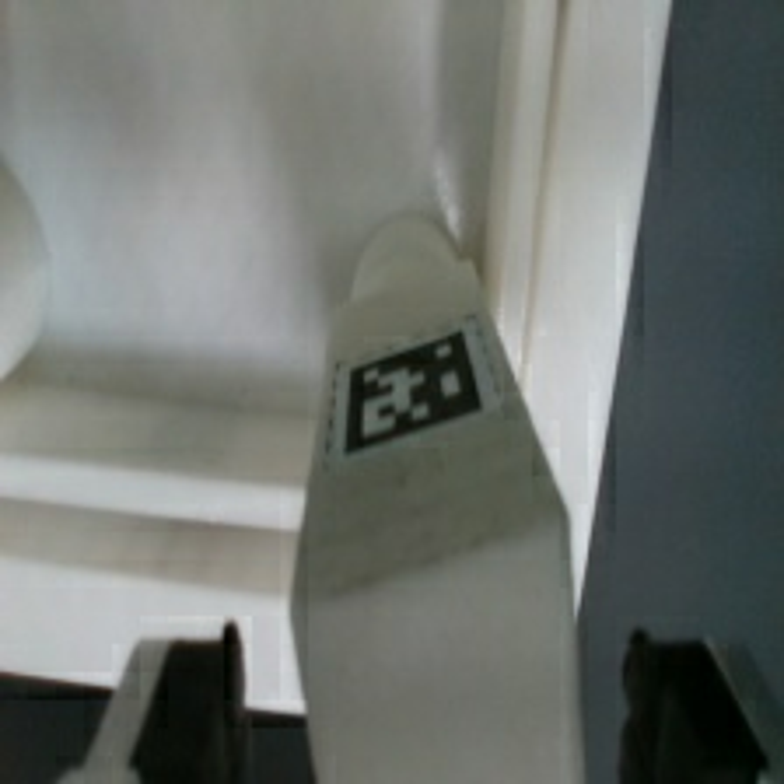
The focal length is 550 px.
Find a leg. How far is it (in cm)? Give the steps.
Pixel: (428, 456)
Opposite edges: (306, 512), (558, 496)
Apparent span = sqrt((558 - 306)^2 + (512 - 496)^2) = 253 px
Actual span: about 3.4 cm
Depth = focal length * actual span / apparent span = 550 * 3.4 / 253 = 7.4 cm
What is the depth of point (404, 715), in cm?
7.1
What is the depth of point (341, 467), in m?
0.084
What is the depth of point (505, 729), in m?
0.071
